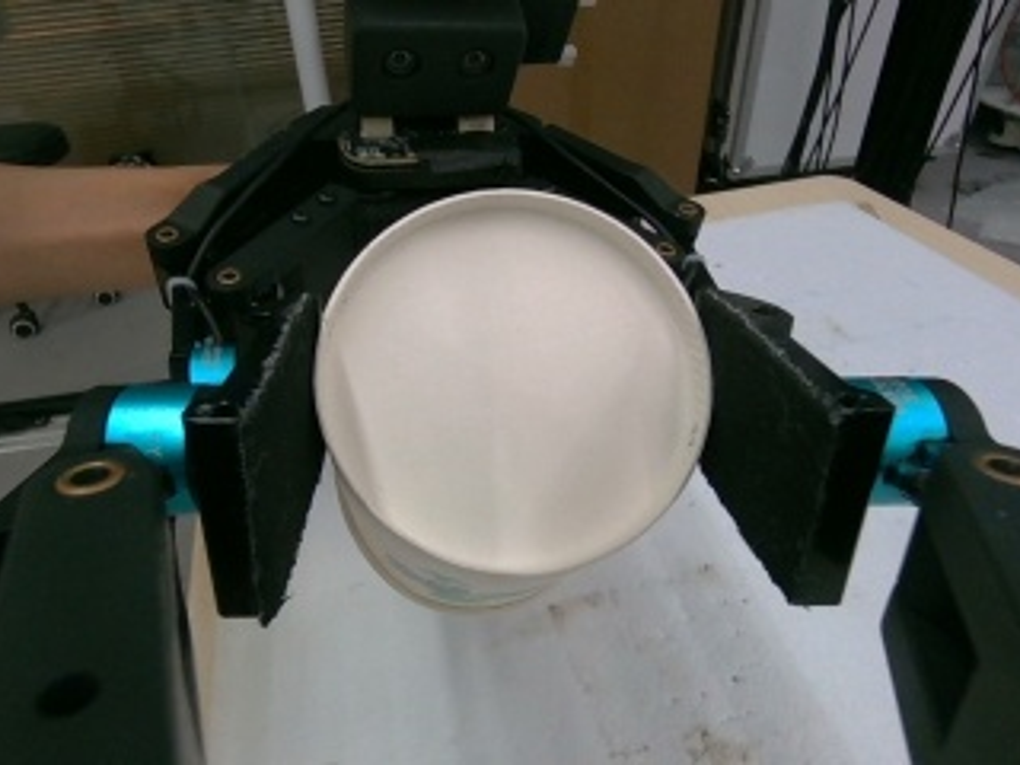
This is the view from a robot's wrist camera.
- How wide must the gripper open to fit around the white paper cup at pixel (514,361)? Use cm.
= 5.4
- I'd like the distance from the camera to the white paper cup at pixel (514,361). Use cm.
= 9.7
